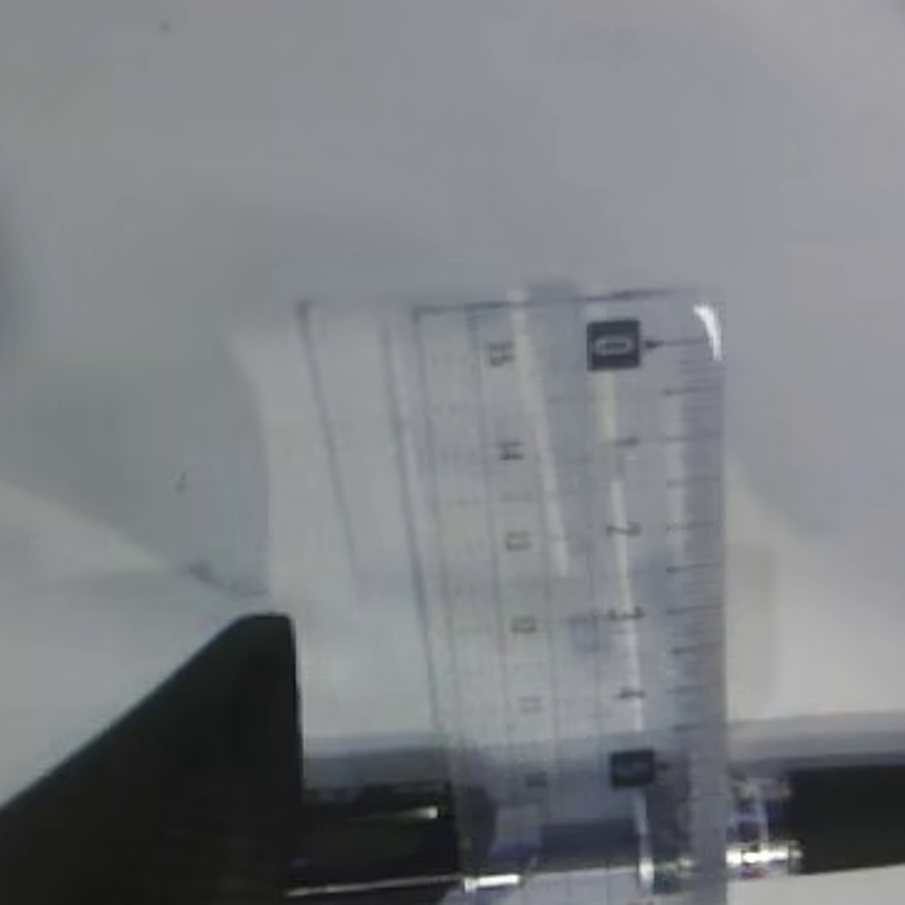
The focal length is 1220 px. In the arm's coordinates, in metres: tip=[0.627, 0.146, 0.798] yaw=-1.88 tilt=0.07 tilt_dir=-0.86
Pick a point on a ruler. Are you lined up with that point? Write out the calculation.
Ruler: pixel (575, 573)
Spot straight below the gripper: (602, 591)
Offset right in the image ≈ -0.004 m
Offset up in the image ≈ 0.002 m
Image right, in the arm's axes = (cos(yaw), sin(yaw)) = (cos(-1.88), sin(-1.88)) = (-0.304, -0.953)
Image up, in the arm's axes = (-sin(yaw), cos(yaw)) = (0.953, -0.304)
Move = offset right · image right + offset up · image up = -0.004 · (-0.304, -0.953) + 0.002 · (0.953, -0.304) = (0.003, 0.003) m
New position = tip + move = (0.627, 0.146) + (0.003, 0.003) = (0.630, 0.149) m
Length of the move = √(0.003² + 0.003²) = 0.004 m
Lined up (within 0.02 m)? 0.004 < 0.02, so yes
